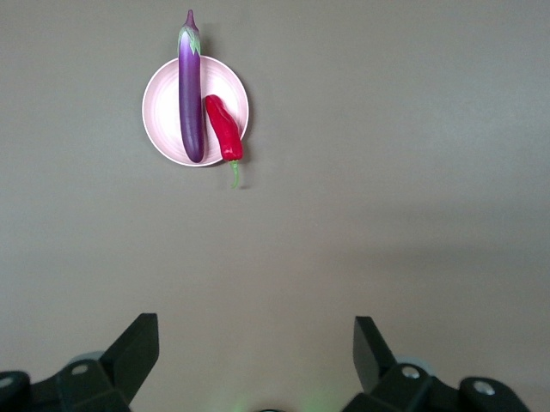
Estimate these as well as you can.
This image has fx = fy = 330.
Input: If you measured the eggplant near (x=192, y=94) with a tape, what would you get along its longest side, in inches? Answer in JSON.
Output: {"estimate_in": 9.4}
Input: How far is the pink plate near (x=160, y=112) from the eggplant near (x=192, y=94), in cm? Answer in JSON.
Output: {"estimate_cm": 9.4}
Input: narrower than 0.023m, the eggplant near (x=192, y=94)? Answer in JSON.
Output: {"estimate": false}
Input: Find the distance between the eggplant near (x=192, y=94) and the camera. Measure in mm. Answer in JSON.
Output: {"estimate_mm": 574}
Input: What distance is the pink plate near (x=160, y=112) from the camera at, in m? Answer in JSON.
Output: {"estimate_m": 0.629}
